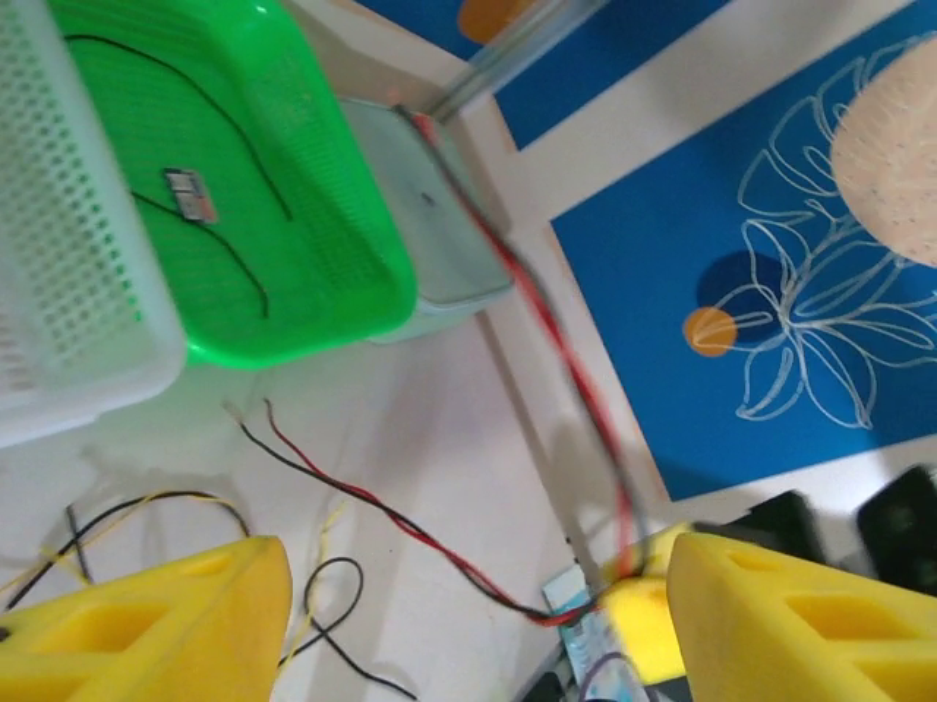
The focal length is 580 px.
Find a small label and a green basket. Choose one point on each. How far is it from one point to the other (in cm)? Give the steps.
Small label: pixel (186, 183), depth ≈ 51.1 cm
Green basket: pixel (213, 88), depth ≈ 57.6 cm
Offset across the image ≈ 11.6 cm
Depth offset = 57.6 - 51.1 = 6.5 cm
Total distance = √(offset across the image² + depth offset²) = √(11.6² + 6.5²) = 13.3 cm
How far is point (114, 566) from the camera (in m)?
0.363
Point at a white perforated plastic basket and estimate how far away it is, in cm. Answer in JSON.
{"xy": [92, 342], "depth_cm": 35.8}
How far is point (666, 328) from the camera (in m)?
0.738
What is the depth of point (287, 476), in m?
0.483
